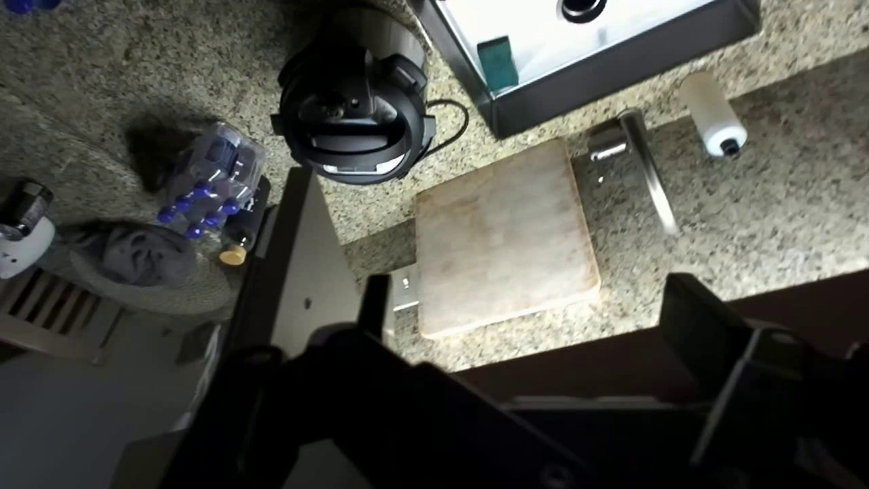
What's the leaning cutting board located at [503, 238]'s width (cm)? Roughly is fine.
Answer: 37 centimetres.
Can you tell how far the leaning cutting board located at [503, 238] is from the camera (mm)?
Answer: 1016 millimetres.
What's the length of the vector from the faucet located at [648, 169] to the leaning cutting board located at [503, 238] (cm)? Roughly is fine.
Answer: 35 centimetres.
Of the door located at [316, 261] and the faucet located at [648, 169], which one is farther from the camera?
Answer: The faucet.
